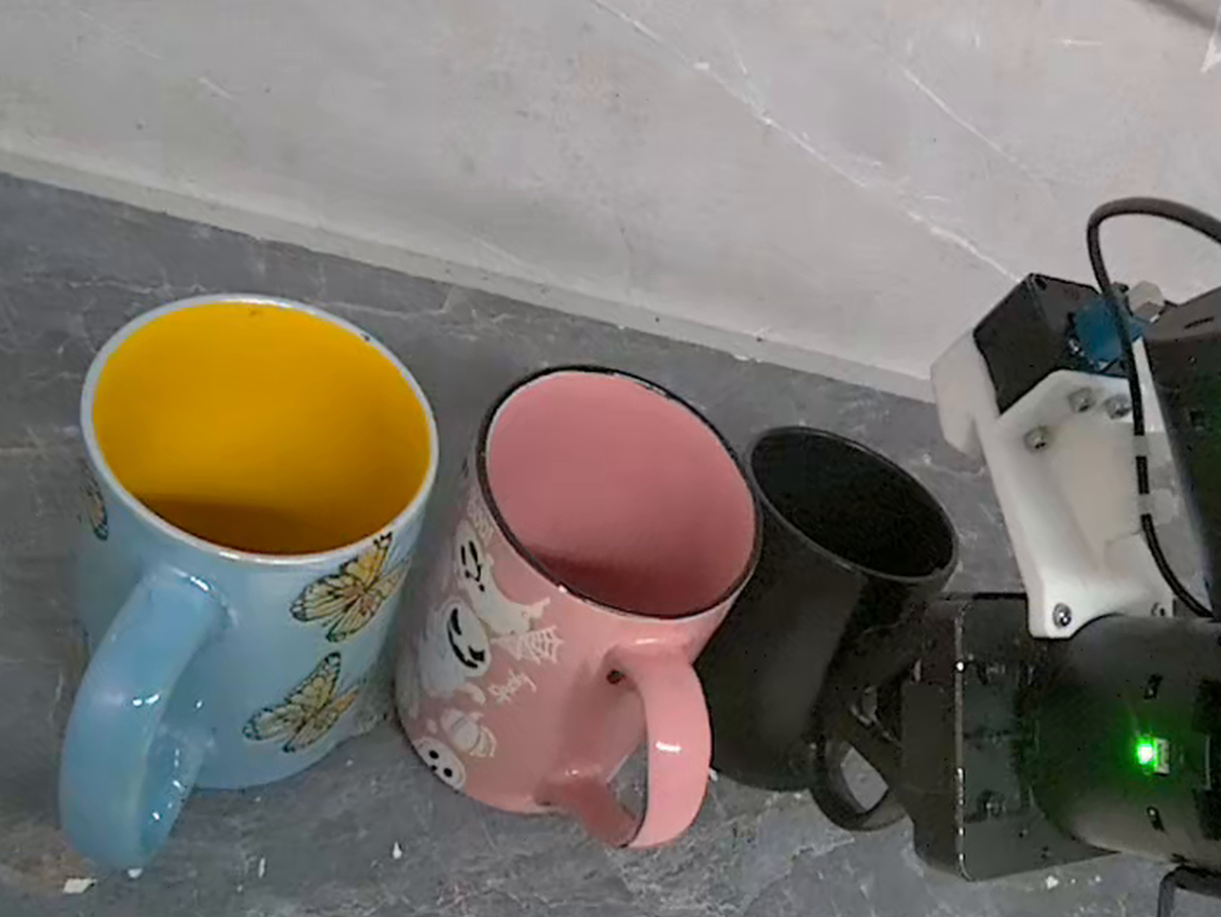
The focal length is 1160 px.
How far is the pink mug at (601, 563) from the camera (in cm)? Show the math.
Actual size ≈ 13.4 cm
Edges: (521, 810), (659, 388)
Apparent size = √((659 - 521)² + (810 - 388)²) = 444 px
Distance from the camera = focal length · actual size / apparent size = 1160 · 13.4 / 444 = 35.0 cm
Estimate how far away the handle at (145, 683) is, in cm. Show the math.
Actual size ≈ 7.1 cm
Edges: (104, 865), (172, 570)
Apparent size = √((172 - 104)² + (865 - 570)²) = 303 px
Distance from the camera = focal length · actual size / apparent size = 1160 · 7.1 / 303 = 27.2 cm
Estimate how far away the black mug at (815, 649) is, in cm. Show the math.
Actual size ≈ 11.6 cm
Edges: (782, 789), (864, 448)
Apparent size = √((864 - 782)² + (789 - 448)²) = 351 px
Distance from the camera = focal length · actual size / apparent size = 1160 · 11.6 / 351 = 38.3 cm
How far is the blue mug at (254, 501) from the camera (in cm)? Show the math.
Actual size ≈ 13.1 cm
Edges: (238, 787), (266, 298)
Apparent size = √((266 - 238)² + (787 - 298)²) = 490 px
Distance from the camera = focal length · actual size / apparent size = 1160 · 13.1 / 490 = 31.0 cm
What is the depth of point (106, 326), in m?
0.431
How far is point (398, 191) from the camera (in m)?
0.524
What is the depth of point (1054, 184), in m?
0.591
